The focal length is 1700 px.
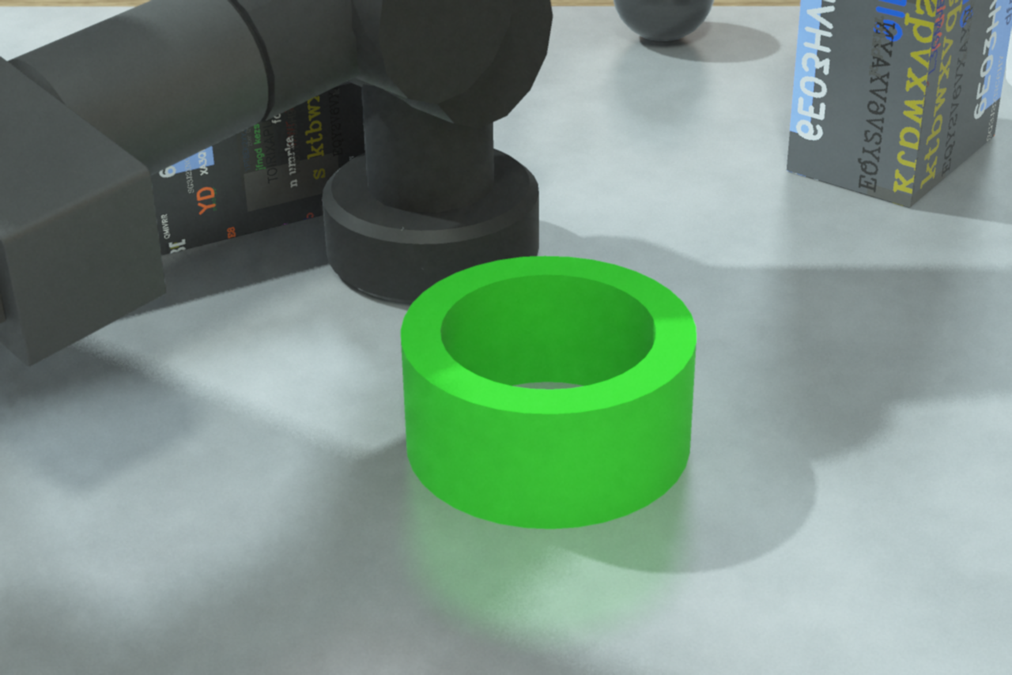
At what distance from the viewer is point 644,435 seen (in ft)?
1.879

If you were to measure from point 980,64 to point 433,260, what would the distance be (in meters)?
0.283

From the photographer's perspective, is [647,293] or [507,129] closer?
[647,293]

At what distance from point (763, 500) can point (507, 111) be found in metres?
0.195

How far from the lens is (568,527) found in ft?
1.905

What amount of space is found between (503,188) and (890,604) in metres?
0.259

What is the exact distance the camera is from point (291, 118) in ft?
2.431

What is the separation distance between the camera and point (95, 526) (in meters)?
0.585

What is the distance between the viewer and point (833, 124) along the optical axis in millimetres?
777

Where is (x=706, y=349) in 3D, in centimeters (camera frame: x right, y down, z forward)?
(8.0, 0.5, 67.5)

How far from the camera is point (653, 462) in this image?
22.94 inches

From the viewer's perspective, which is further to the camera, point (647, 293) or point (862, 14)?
point (862, 14)

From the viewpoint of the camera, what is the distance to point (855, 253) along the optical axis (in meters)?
0.738

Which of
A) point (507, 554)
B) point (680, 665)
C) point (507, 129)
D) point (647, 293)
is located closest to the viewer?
point (680, 665)

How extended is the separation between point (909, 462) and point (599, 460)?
0.397 feet

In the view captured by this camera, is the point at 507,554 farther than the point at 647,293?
No

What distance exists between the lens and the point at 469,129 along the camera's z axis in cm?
68.8

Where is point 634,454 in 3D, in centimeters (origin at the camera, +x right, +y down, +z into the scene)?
(4.3, 3.9, 57.4)

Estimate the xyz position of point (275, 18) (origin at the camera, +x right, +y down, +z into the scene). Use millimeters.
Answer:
(-79, -109, 582)

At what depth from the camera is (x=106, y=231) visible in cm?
50.7

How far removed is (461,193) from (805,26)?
18.4 cm

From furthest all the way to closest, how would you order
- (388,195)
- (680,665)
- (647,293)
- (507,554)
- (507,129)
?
(507,129)
(388,195)
(647,293)
(507,554)
(680,665)

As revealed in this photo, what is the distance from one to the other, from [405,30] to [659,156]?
0.804ft
